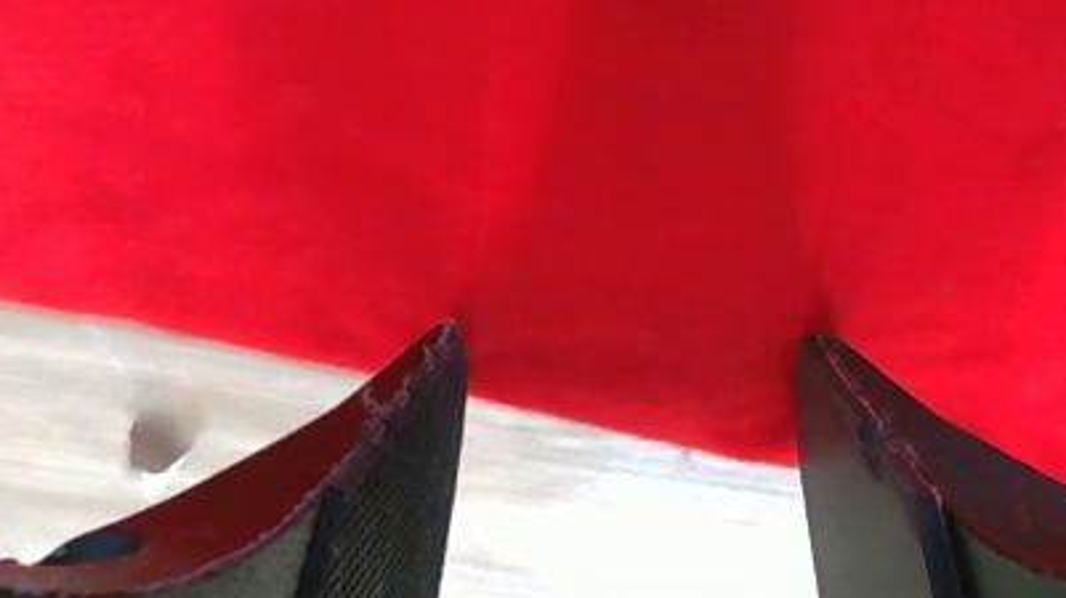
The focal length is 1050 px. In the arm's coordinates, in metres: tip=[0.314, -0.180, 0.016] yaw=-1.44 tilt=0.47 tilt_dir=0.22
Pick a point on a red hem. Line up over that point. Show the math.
Red hem: at (660, 73)
Where the gripper would land: (640, 345)
Gap right in the image ~ 0.003 m
Gap up in the image ~ 0.042 m
Image right, in the arm's axes = (cos(yaw), sin(yaw)) = (cos(-1.44), sin(-1.44)) = (0.130, -0.991)
Image up, in the arm's axes = (-sin(yaw), cos(yaw)) = (0.991, 0.130)
Move = gap right * image right + gap up * image up = 0.003 * (0.130, -0.991) + 0.042 * (0.991, 0.130) = (0.042, 0.002) m
Target = tip + move = (0.314, -0.180) + (0.042, 0.002) = (0.356, -0.178) m
Length of the move = sqrt(0.042**2 + 0.002**2) = 0.042 m
Lined up to begin with (within 0.02 m)? 0.042 >= 0.02, so no
